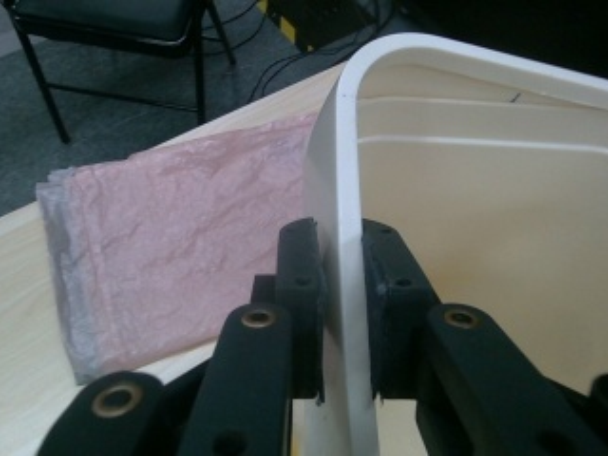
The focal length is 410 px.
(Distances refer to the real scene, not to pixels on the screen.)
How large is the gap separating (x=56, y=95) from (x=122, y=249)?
1143 millimetres

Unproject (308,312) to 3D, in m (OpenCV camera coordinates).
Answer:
(0.001, 0.016, 0.078)

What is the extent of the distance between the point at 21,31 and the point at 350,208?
1.15m

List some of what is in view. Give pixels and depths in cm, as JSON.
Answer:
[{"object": "rim wall", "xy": [339, 171], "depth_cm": 9.9}]

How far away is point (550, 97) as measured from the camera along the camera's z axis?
0.567 ft

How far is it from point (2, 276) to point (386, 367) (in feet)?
1.48

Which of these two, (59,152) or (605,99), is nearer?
(605,99)

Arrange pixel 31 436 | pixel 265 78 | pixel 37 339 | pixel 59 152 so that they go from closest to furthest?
pixel 31 436 < pixel 37 339 < pixel 59 152 < pixel 265 78

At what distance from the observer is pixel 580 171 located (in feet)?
0.65

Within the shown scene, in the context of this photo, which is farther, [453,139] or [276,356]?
[453,139]

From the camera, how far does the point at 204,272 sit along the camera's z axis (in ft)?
1.40

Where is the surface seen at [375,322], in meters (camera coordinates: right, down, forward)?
(0.014, 0.018, 0.080)

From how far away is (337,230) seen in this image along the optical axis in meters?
0.10

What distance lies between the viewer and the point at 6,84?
1284mm

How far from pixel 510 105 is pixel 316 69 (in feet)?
4.53

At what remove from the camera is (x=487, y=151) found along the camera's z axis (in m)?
0.19

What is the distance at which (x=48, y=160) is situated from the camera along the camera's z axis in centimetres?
118.8

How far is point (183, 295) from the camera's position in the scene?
41.5 cm
